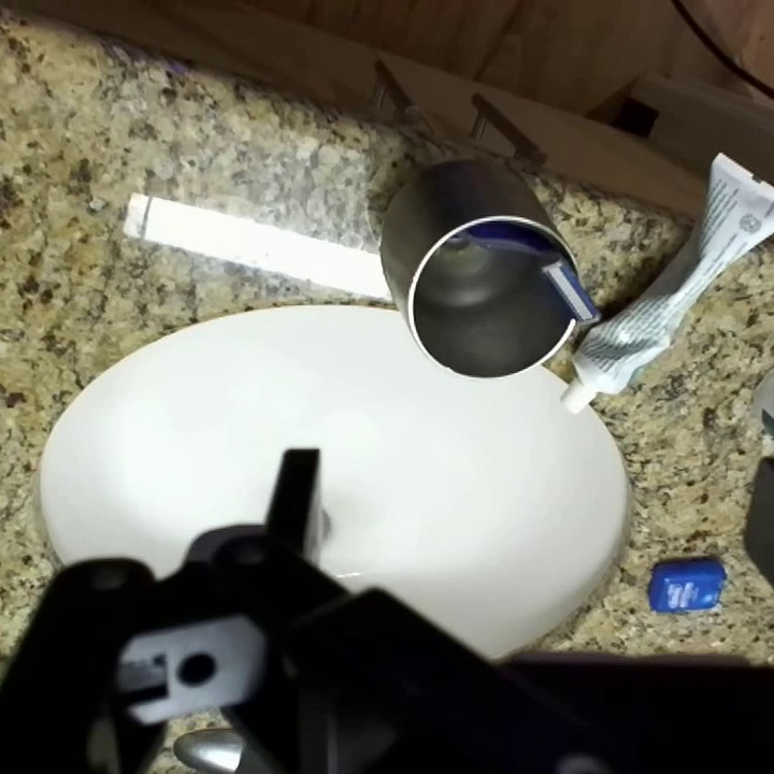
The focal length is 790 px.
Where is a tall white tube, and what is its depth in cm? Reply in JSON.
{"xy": [753, 208], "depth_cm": 42.5}
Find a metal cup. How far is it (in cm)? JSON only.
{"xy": [479, 272], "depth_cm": 43.8}
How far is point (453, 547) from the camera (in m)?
0.614
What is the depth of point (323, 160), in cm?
42.5
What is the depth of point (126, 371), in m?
0.479
